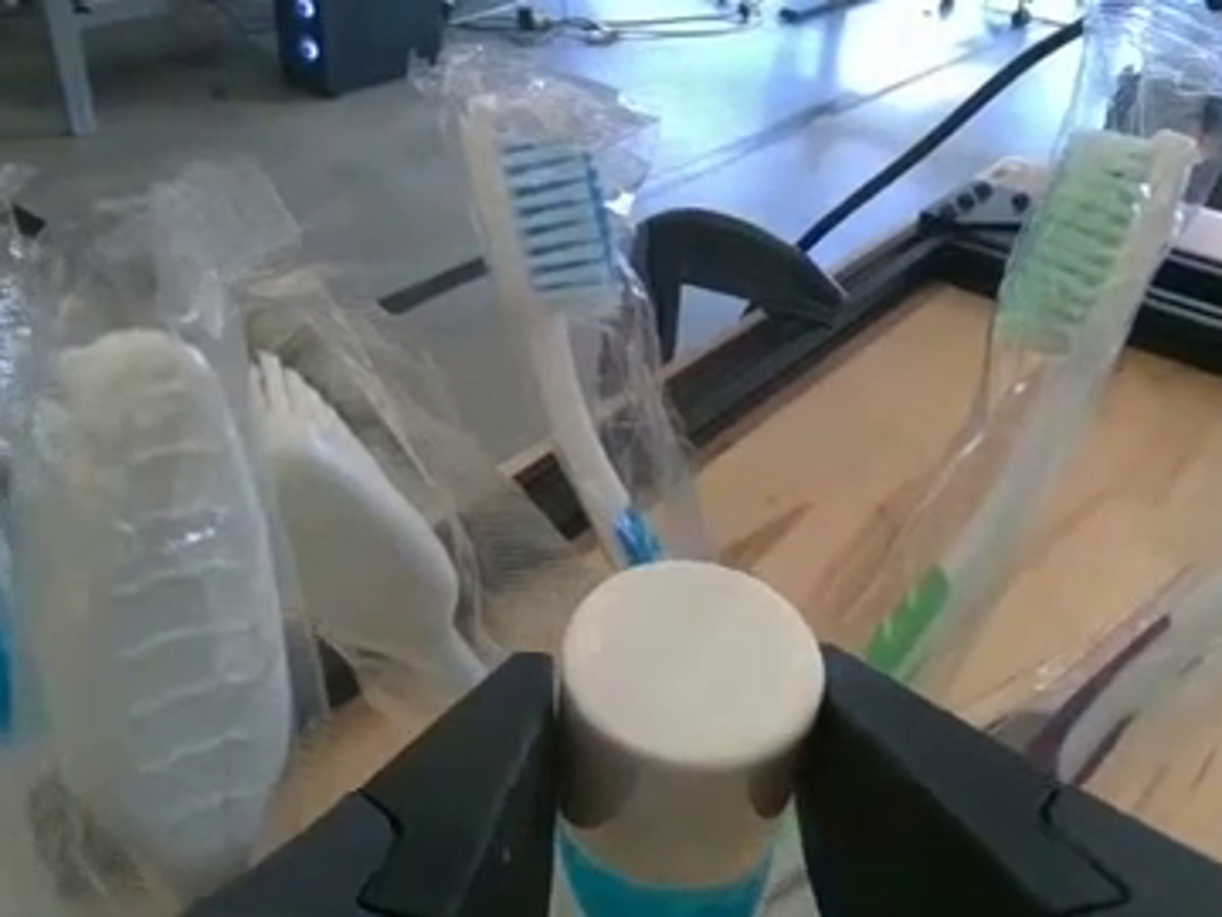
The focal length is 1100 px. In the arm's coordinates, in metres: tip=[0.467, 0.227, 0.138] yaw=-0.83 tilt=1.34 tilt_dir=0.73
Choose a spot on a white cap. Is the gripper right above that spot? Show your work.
White cap: pixel (683, 680)
Going straight down, the gripper lands at: (682, 677)
Offset right in the image: about -0.002 m
Offset up in the image: about -0.016 m
Image right, in the arm's axes = (cos(yaw), sin(yaw)) = (cos(-0.83), sin(-0.83)) = (0.675, -0.738)
Image up, in the arm's axes = (-sin(yaw), cos(yaw)) = (0.738, 0.675)
Move = offset right * image right + offset up * image up = -0.002 * (0.675, -0.738) + (-0.016) * (0.738, 0.675) = (-0.013, -0.009) m
Goal = tip + move = (0.467, 0.227) + (-0.013, -0.009) = (0.454, 0.218) m
Distance to move = sqrt((-0.013)^2 + (-0.009)^2) = 0.016 m
Lined up (within 0.02 m)? 0.016 < 0.02, so yes
